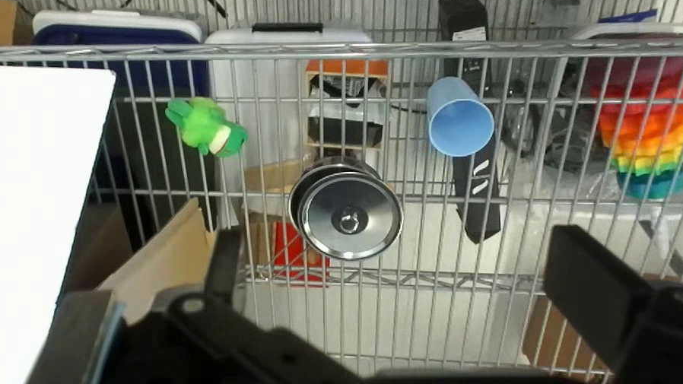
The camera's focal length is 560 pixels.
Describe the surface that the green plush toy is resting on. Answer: It is resting on a metal wire rack shelf.
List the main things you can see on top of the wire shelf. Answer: A green plush toy, a metal pot with a lid, a blue cup and a white board-like object at the left are in view.
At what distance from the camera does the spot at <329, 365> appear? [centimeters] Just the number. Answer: 9.0
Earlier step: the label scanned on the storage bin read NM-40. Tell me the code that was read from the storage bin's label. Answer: The storage bin's label read NM-40.
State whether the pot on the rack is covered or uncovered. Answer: Covered with a lid
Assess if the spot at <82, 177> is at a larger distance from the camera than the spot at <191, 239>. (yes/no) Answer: No.
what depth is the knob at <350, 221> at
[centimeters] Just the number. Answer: 53.7
